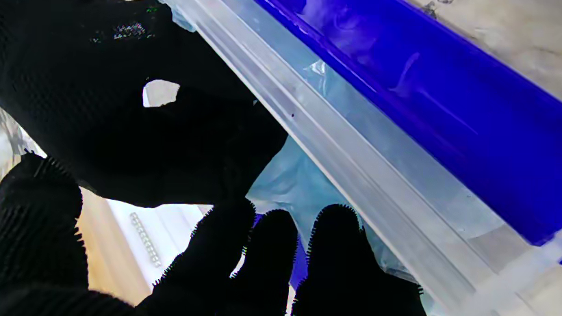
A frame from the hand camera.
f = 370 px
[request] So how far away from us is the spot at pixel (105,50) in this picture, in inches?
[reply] Around 4.7 in.
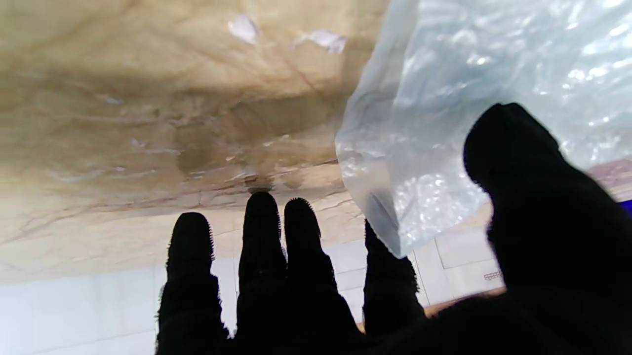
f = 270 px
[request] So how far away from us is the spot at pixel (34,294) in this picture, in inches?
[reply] Around 12.7 in.
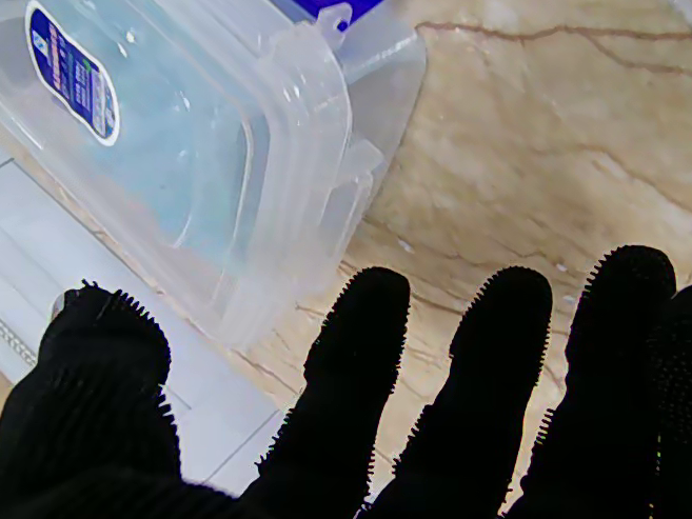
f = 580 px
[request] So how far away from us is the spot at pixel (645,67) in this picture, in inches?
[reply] Around 6.4 in.
